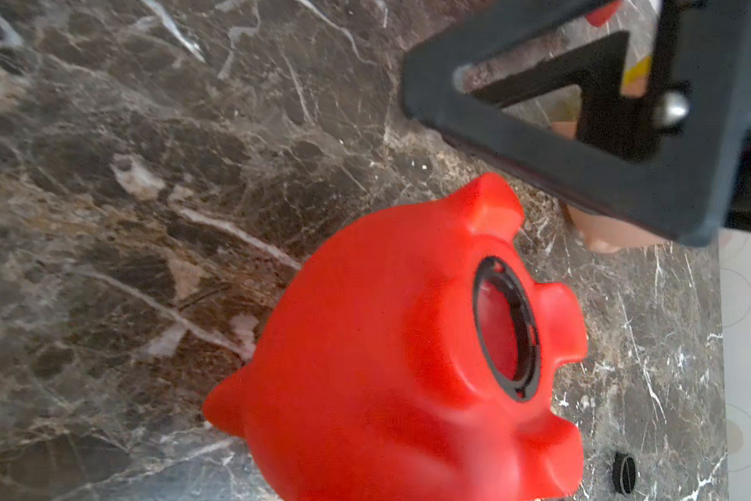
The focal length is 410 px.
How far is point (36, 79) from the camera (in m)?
0.133
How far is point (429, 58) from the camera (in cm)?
10.5
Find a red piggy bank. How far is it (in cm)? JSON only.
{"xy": [386, 403], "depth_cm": 9.9}
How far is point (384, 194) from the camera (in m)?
0.226
